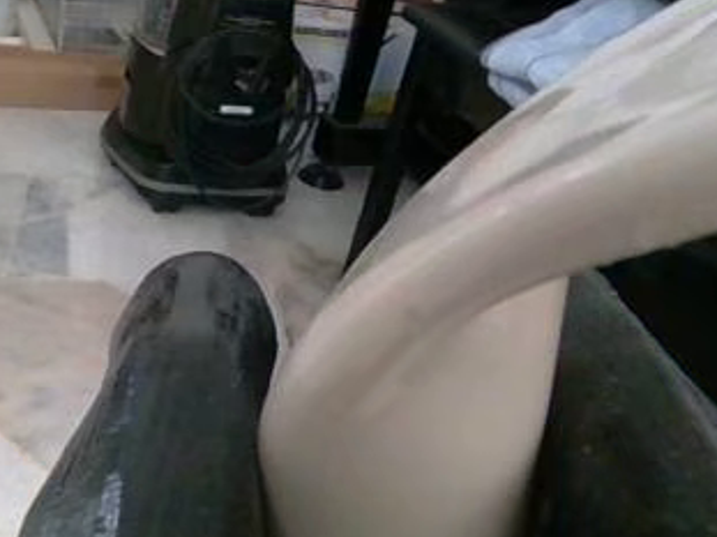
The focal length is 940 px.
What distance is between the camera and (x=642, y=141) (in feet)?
0.247

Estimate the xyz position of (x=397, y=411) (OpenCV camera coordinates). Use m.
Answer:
(0.002, 0.009, 0.060)

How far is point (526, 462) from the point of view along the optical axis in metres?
0.065

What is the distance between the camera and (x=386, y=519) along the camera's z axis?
6.5 centimetres

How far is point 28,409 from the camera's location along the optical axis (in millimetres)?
1114

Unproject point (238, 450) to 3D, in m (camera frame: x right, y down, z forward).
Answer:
(-0.008, 0.013, 0.065)

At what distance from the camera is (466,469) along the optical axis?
0.063 m

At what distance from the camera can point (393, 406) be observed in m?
0.059

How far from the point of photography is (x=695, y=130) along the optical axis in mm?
73

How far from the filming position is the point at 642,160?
7.5 centimetres

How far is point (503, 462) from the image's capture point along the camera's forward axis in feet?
0.209
